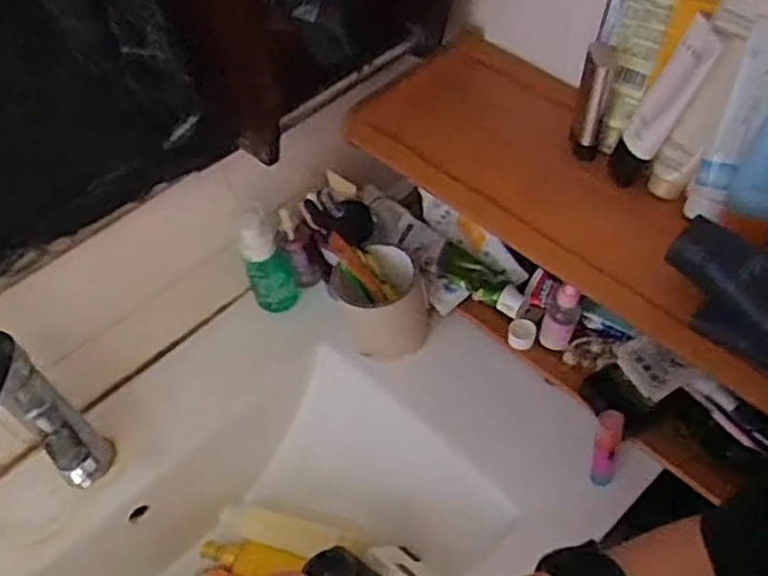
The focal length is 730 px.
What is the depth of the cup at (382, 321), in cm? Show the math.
Opposite edges: (370, 247), (419, 350)
Physical span ≈ 12.0 cm
Span in the image = √((419 - 370)² + (350 - 247)²) = 114 px
Distance = focal length × physical span / span in the image = 730 × 12.0 / 114 = 76.8 cm
